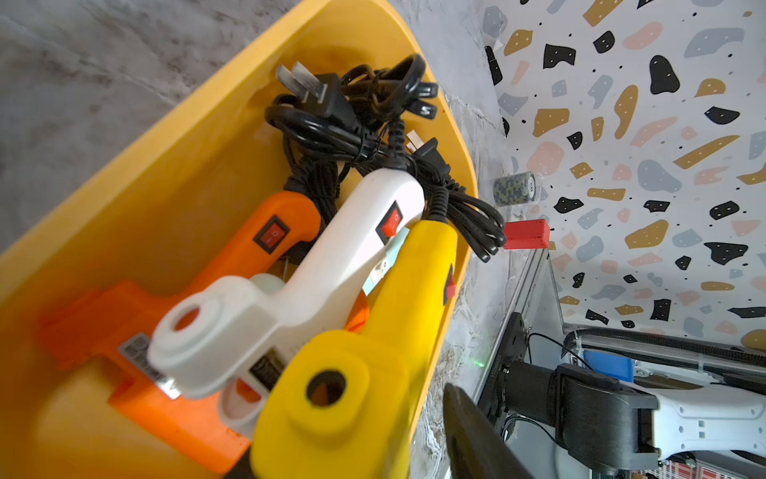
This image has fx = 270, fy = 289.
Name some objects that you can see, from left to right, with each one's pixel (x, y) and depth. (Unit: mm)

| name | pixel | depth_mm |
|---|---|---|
| orange handheld tool | [117, 323] | 95 |
| patterned cylindrical can | [521, 188] | 357 |
| red box | [533, 234] | 361 |

